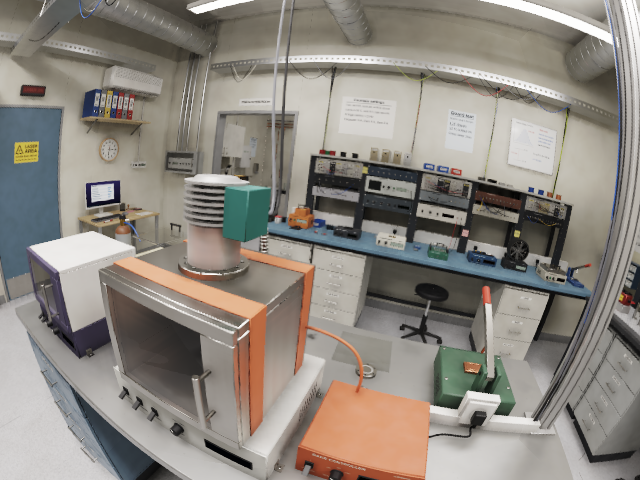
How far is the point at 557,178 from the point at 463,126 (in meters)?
1.194

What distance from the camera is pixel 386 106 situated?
2.829m

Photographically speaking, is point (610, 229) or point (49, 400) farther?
point (49, 400)

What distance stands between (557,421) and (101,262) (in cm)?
297.4

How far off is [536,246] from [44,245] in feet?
12.455

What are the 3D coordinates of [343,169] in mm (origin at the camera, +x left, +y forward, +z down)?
(-226, 2766, -677)

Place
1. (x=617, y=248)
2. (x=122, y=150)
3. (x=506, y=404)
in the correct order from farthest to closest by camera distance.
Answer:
1. (x=122, y=150)
2. (x=506, y=404)
3. (x=617, y=248)

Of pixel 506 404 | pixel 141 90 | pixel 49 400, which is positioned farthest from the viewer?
pixel 141 90

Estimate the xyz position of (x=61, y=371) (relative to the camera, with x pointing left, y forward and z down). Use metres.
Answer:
(0.778, 0.579, 0.396)

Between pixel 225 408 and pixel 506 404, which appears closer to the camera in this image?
pixel 225 408

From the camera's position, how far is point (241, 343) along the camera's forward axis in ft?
1.287

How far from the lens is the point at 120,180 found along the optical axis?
3.080 m

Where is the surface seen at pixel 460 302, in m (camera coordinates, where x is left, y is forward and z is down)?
(-1.571, 2.986, 0.699)

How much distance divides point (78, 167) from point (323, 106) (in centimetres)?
298.3

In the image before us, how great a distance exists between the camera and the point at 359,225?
2889mm

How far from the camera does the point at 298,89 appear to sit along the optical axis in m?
3.087

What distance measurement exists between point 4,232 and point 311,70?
3.844 metres

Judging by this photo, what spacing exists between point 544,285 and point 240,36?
14.460ft

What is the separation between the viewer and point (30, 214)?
2.053 meters

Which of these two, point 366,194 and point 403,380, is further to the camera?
point 366,194

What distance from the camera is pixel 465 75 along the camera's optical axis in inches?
90.03

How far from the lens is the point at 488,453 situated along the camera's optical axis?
0.534 m

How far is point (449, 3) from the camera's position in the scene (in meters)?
2.155
